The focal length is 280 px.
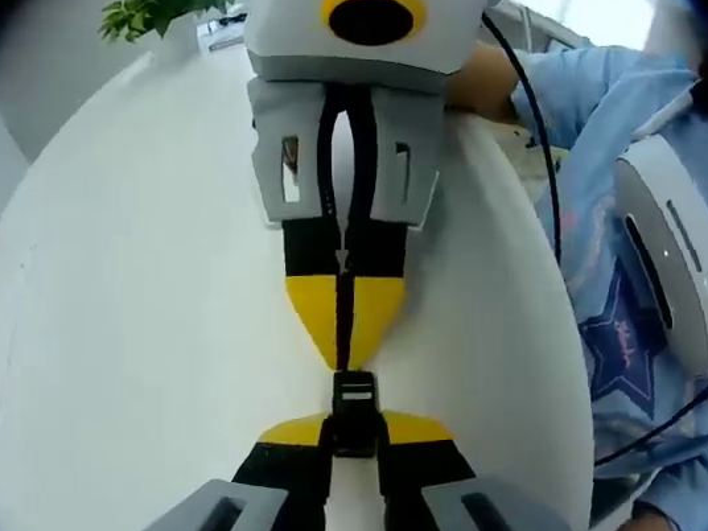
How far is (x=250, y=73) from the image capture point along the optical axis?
1.072 feet

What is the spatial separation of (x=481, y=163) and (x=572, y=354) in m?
0.166

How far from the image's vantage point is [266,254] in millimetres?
169

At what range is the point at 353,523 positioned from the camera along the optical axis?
9.4cm

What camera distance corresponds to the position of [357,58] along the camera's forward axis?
0.077 metres

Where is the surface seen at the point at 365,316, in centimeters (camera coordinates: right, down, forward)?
(0.5, 2.1, 11.4)

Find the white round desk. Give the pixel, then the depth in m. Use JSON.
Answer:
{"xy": [149, 324], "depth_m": 0.146}

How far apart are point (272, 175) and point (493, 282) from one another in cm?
13.7

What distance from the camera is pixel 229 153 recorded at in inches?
8.73

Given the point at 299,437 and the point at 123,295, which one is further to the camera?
the point at 123,295

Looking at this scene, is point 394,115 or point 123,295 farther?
point 123,295

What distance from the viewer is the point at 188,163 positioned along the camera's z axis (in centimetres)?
22.1

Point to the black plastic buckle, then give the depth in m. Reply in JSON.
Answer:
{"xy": [355, 410], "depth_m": 0.113}

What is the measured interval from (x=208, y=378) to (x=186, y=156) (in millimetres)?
214

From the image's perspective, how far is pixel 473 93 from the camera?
8.66 inches

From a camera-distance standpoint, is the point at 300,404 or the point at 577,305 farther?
the point at 577,305

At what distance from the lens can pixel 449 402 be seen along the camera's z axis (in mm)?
125

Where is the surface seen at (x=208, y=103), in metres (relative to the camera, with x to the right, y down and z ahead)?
(-0.186, -0.214, 0.284)

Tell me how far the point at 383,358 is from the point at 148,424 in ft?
0.485
